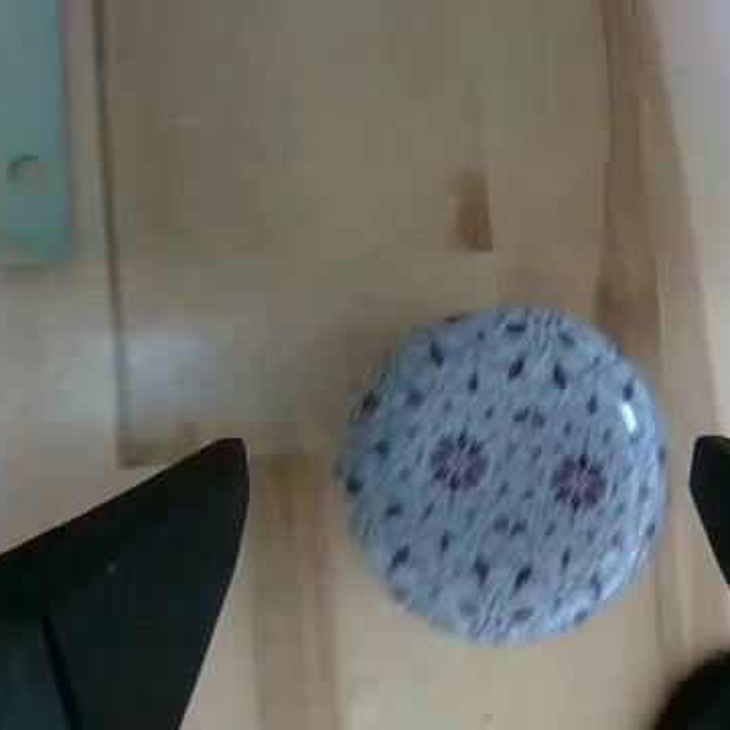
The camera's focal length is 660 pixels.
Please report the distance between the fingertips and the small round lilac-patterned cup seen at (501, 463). 7 millimetres
